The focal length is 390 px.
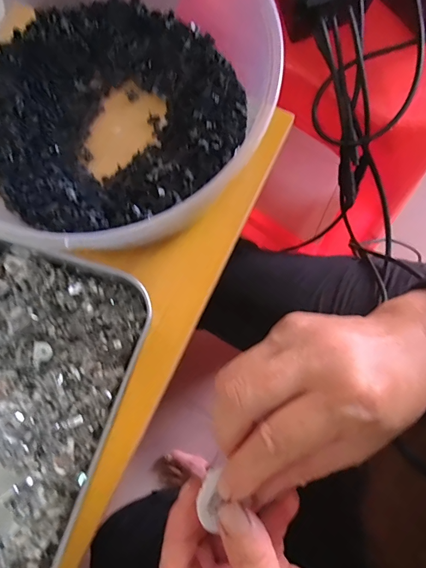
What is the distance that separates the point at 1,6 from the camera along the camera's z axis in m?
0.347

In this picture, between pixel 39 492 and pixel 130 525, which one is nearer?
pixel 39 492

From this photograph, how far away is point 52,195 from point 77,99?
9.1 centimetres

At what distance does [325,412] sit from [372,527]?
17.5 cm

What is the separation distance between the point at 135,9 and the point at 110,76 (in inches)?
2.14

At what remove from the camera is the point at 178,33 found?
0.330m

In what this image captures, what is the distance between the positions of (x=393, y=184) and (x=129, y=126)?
266 mm

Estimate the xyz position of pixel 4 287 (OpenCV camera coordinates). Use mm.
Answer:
(-151, 4, 289)

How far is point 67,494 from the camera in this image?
25.6 cm

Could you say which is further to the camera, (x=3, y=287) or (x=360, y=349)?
(x=3, y=287)

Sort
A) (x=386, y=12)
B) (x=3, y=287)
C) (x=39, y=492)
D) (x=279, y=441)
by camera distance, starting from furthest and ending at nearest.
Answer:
(x=386, y=12) → (x=3, y=287) → (x=39, y=492) → (x=279, y=441)

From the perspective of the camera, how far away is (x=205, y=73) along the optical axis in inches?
12.47

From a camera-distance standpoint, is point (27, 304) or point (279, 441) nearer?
point (279, 441)

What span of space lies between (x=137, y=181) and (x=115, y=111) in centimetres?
6.6

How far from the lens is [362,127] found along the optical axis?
0.377m

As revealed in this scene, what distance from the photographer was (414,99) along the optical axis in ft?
1.222

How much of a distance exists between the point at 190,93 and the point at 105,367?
21.8 centimetres

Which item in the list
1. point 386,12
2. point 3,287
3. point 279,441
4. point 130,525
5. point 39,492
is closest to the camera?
point 279,441

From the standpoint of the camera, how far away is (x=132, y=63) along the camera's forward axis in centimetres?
33.1

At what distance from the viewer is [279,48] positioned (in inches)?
9.80

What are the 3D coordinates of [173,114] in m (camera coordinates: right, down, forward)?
(-0.030, -0.131, 0.321)

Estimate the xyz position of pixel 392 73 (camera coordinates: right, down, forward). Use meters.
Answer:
(0.166, -0.191, 0.374)

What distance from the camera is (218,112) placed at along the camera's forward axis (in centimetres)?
30.4
